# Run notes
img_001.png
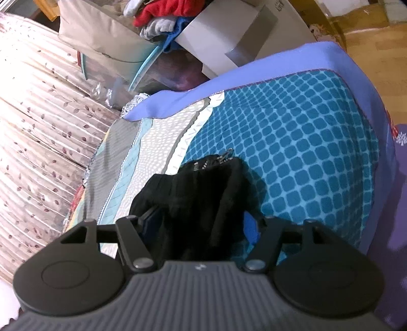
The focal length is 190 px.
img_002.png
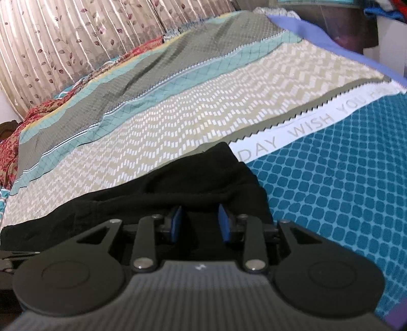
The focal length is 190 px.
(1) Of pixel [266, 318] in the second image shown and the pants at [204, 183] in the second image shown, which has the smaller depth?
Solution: Pixel [266, 318] in the second image shown
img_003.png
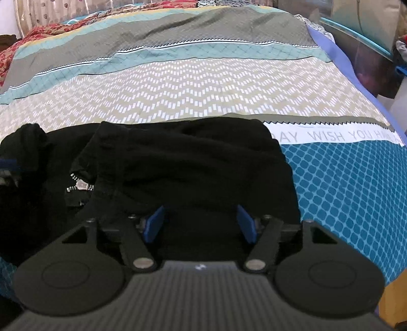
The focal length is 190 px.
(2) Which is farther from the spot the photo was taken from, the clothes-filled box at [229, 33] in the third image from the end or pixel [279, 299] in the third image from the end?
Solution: The clothes-filled box at [229, 33] in the third image from the end
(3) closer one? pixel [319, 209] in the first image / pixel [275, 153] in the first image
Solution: Pixel [319, 209] in the first image
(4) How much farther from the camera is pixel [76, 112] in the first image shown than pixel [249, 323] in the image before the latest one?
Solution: 110.7 cm
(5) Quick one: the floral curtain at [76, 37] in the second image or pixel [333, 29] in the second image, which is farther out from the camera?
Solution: The floral curtain at [76, 37] in the second image
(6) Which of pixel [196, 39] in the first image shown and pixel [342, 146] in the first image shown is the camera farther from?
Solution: Pixel [196, 39] in the first image shown
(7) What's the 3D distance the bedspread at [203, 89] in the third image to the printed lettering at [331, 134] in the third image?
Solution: Approx. 19.0 cm
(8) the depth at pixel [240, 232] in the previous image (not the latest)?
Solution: Approx. 8.6 cm
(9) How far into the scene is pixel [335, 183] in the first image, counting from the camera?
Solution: Approx. 10.2 cm
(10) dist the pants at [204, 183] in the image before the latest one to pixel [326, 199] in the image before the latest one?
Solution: Approx. 10.8 cm
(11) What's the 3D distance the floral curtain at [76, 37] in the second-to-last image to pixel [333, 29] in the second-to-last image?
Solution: Approx. 144.9 cm
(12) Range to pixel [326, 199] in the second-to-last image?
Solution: Approx. 13.4 cm
